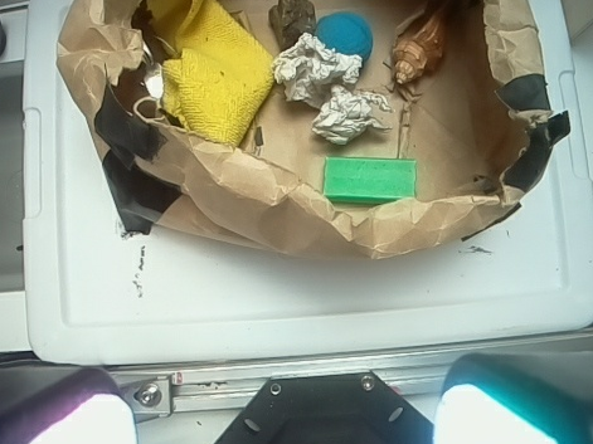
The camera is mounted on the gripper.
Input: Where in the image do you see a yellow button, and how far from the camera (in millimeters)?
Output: Not found
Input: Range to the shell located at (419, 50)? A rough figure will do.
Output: Around 278 mm
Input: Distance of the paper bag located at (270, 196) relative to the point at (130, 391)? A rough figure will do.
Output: Around 192 mm
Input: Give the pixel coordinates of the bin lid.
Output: (306, 284)
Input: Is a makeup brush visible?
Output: No
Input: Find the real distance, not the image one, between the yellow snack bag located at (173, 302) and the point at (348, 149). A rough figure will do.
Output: No yellow snack bag visible
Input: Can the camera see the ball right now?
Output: Yes
